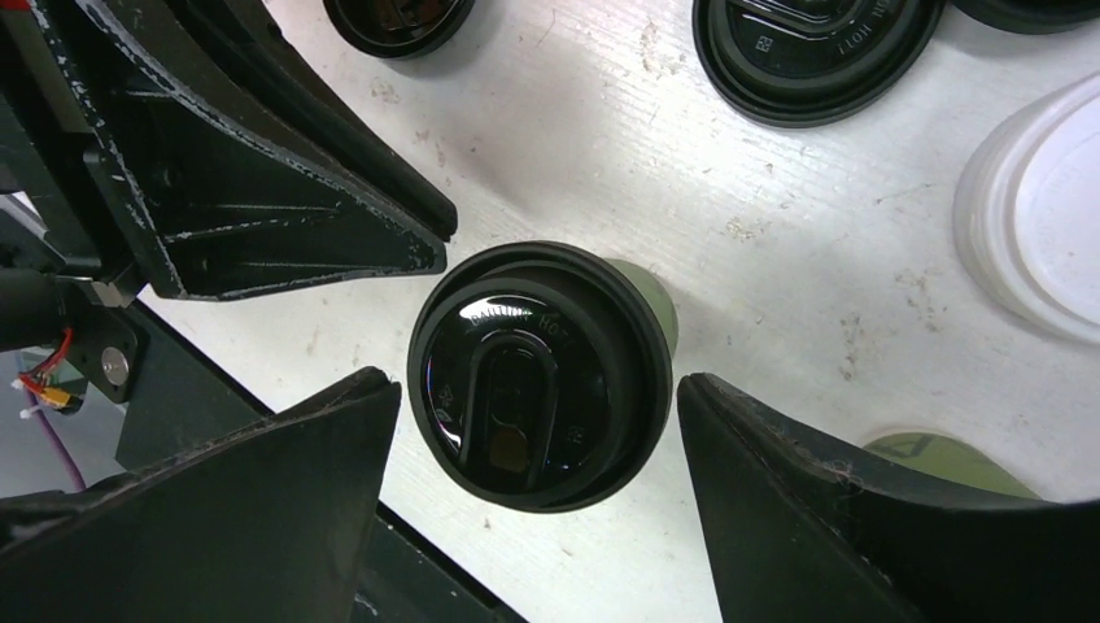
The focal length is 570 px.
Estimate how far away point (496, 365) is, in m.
0.168
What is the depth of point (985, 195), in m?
0.186
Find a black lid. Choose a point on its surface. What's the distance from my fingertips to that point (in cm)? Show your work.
Where the fingertips would meet: pixel (534, 379), depth ≈ 14.9 cm
Black lid: pixel (540, 369), depth ≈ 16.2 cm
Forward = object depth - fingertip depth = 16.2 - 14.9 = 1.3 cm
Right of the fingertips ≈ 0.1 cm
Down from the fingertips ≈ -0.1 cm
Straight-line distance = sqrt(forward^2 + right^2 + down^2) = sqrt(1.3^2 + 0.1^2 + (-0.1)^2) = 1.3 cm
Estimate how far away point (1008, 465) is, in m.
0.228
